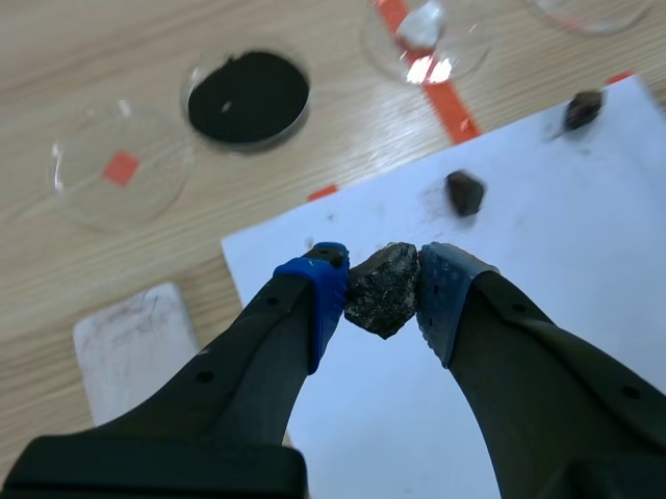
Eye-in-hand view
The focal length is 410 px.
lens-to-white paper seen at (583, 270) distance = 238 millimeters.
less depth (the point at (98, 218) vs the streak plate seen at (136, 348)) = The streak plate seen at (136, 348).
the point at (245, 106) z distance from camera = 272 millimeters.
the point at (80, 251) depth estimate = 250 millimeters.
